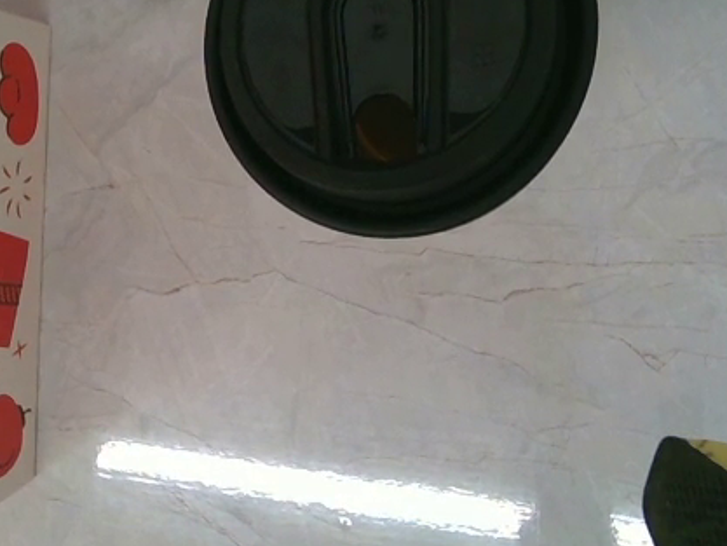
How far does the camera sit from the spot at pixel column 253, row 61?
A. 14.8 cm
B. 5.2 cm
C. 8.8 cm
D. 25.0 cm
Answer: A
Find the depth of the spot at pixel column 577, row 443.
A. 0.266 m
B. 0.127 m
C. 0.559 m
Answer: A
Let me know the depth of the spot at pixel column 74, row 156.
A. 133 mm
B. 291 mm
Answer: B
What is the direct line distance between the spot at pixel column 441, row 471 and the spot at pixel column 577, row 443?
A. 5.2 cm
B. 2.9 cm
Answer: A
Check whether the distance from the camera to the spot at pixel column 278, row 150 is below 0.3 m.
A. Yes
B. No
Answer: A
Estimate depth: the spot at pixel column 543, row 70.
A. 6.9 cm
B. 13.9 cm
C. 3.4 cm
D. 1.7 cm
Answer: B
